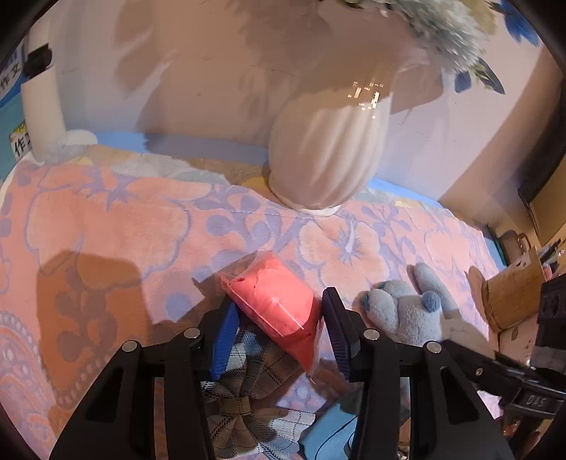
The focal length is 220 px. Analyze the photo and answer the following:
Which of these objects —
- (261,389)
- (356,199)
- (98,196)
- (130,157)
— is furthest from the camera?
(356,199)

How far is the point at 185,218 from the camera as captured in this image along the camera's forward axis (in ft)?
0.455

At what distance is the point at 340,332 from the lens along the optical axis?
80mm

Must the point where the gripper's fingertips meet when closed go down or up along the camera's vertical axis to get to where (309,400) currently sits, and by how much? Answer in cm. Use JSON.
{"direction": "down", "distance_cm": 6.0}

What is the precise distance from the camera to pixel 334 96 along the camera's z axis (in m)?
0.113

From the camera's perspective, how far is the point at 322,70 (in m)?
0.114

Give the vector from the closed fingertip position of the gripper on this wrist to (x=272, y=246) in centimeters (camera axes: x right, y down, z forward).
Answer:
(-0.5, -2.7, 2.0)

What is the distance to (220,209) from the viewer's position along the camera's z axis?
0.499 ft

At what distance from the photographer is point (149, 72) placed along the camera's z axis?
0.469ft

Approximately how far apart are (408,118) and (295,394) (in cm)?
30.2

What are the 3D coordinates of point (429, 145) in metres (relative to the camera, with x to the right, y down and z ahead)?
(0.214, -0.130, 0.240)

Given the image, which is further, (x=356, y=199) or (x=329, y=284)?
(x=356, y=199)

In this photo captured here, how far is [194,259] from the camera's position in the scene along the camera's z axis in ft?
0.415

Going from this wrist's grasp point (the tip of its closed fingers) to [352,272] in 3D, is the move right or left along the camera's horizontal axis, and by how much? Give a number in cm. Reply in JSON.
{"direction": "right", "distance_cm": 5.6}

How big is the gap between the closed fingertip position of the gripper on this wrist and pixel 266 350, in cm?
3.8

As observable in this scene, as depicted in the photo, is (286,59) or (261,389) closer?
(261,389)

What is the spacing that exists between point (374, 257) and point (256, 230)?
0.104m

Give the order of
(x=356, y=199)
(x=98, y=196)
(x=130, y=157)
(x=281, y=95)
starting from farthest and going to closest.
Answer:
(x=356, y=199) > (x=281, y=95) > (x=130, y=157) > (x=98, y=196)

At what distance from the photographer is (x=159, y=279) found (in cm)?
11.1

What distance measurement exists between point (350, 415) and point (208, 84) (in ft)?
0.970

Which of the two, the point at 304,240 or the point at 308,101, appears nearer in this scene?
the point at 308,101

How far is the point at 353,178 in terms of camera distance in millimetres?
147

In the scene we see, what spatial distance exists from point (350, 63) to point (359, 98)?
27 mm

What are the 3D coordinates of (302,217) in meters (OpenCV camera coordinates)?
(0.018, -0.015, 0.174)

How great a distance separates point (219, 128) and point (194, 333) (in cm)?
21.5

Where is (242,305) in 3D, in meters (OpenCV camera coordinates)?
(-0.018, 0.034, 0.101)

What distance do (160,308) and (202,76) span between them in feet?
0.680
